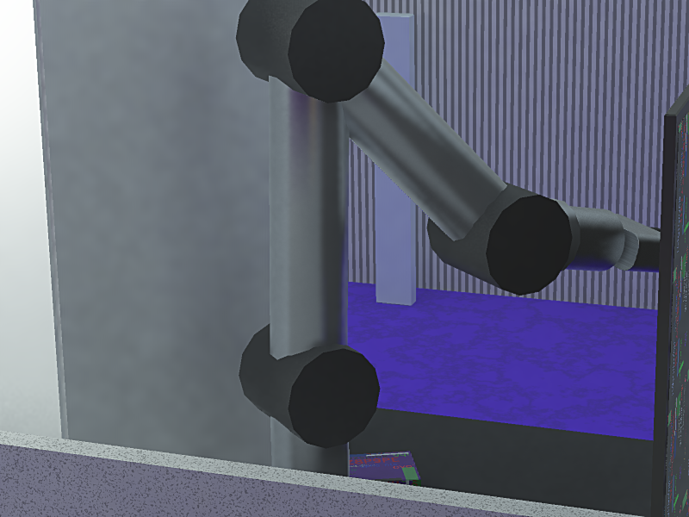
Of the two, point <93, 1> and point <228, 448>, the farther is point <228, 448>.
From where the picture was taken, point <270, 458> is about 1.80 m away.
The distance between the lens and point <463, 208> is 1.56 m.
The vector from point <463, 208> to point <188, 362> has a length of 0.29 m.
